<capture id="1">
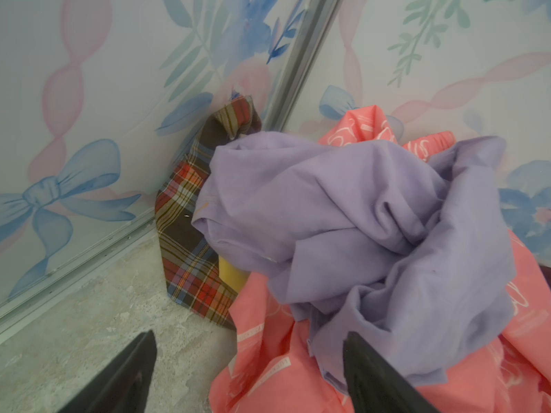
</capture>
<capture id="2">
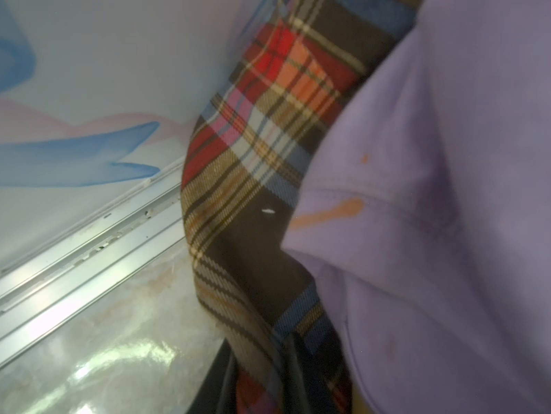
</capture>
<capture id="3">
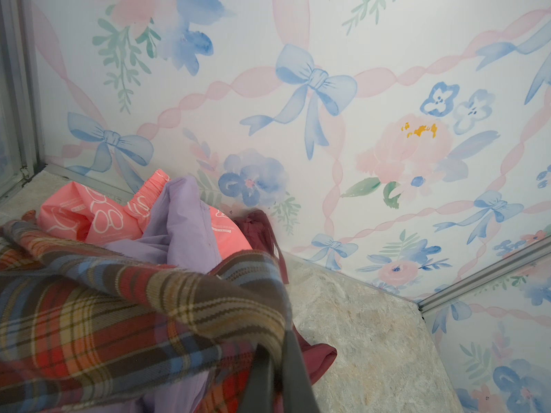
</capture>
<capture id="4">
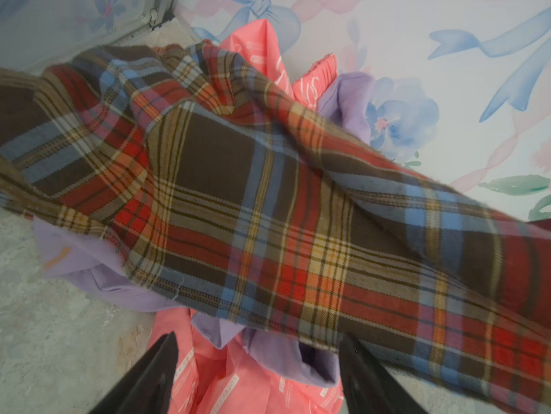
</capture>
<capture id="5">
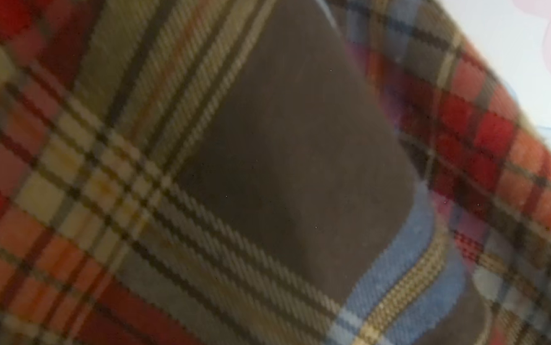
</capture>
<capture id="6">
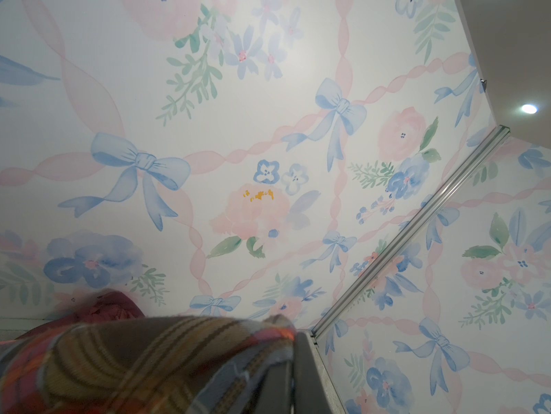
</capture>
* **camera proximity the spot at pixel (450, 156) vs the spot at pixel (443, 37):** the spot at pixel (443, 37)
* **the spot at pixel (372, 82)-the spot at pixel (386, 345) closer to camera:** the spot at pixel (372, 82)
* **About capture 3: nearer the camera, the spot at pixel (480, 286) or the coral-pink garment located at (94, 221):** the coral-pink garment located at (94, 221)
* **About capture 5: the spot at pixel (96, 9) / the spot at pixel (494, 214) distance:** 9.8 cm
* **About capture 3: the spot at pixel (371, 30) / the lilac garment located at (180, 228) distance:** 38.6 cm
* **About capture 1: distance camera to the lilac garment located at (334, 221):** 21.4 cm
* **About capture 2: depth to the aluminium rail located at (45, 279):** 12.9 cm
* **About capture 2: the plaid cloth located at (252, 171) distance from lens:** 9.3 cm
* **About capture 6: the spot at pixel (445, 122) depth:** 61.0 cm
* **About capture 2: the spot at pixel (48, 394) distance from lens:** 8.2 cm
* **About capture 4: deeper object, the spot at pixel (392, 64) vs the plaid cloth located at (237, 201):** the spot at pixel (392, 64)
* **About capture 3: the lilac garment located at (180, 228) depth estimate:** 30.4 cm
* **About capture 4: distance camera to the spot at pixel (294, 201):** 11.7 cm
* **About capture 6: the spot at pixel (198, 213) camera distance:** 50.3 cm
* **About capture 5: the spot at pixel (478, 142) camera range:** 10.4 cm
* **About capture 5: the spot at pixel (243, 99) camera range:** 6.9 cm
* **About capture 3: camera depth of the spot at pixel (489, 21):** 34.5 cm
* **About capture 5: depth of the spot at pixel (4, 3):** 6.4 cm
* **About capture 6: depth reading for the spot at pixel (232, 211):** 53.2 cm
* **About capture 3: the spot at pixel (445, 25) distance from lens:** 34.8 cm
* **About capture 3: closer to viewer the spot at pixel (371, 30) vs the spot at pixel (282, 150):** the spot at pixel (371, 30)
